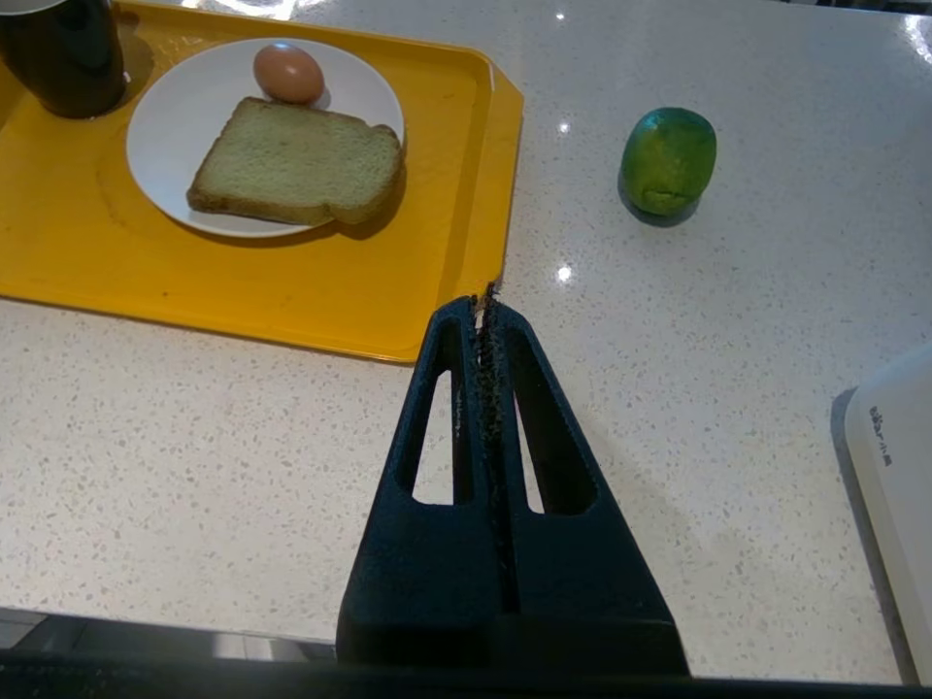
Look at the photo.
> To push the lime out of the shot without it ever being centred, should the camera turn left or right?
Left
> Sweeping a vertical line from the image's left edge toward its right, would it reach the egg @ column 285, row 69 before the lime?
Yes
